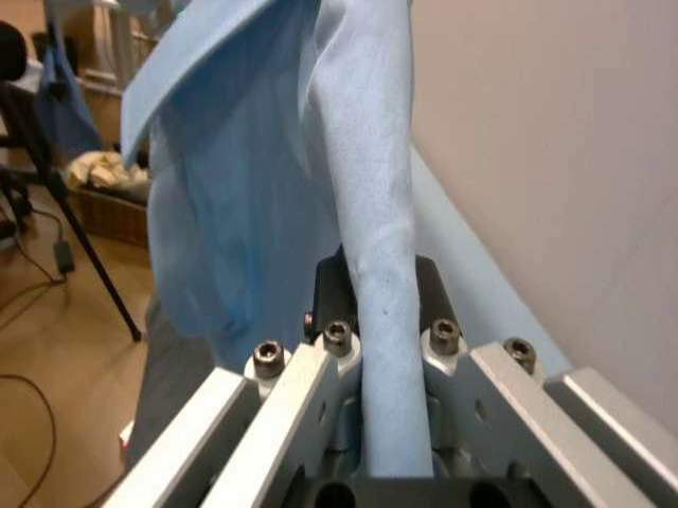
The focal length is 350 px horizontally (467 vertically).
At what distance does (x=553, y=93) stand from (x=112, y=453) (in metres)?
1.201

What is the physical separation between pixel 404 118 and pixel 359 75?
0.018 metres

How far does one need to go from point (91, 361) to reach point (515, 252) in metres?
1.235

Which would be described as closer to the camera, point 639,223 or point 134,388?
point 639,223

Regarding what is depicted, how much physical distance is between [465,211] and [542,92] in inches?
9.86

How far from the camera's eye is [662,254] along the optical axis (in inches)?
19.32

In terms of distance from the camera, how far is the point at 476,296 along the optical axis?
2.342 feet

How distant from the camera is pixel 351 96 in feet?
0.369

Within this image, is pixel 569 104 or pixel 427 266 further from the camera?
pixel 569 104

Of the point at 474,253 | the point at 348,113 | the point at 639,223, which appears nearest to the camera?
the point at 348,113

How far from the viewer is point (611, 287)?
1.811 ft

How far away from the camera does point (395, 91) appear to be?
0.113 meters

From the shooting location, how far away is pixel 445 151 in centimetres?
90.8

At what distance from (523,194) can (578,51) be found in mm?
204

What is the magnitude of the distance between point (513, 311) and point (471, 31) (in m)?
0.524

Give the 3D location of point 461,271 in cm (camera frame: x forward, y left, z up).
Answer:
(76.2, -28.0, -2.6)

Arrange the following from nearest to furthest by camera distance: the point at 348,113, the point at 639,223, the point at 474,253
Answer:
the point at 348,113 < the point at 639,223 < the point at 474,253

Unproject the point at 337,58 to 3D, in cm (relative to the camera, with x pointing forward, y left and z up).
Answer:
(11.6, -0.1, 5.0)

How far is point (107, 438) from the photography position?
92.6 cm

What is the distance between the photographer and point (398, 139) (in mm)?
110

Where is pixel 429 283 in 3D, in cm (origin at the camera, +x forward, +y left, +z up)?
(11.8, -3.2, -0.7)

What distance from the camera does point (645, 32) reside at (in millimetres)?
507
